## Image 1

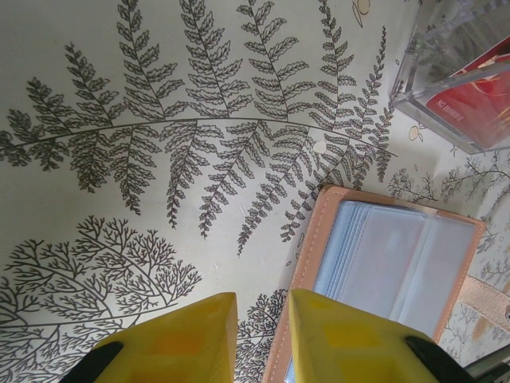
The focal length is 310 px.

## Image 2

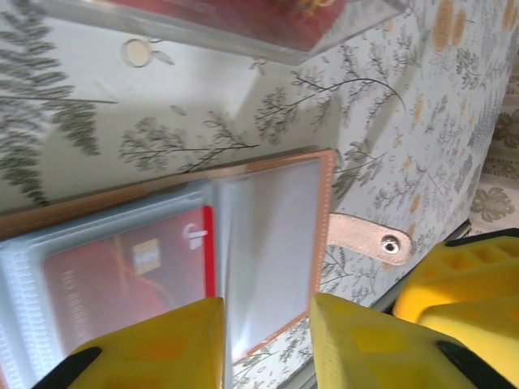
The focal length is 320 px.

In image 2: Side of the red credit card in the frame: left.
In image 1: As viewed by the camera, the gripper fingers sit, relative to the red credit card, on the left.
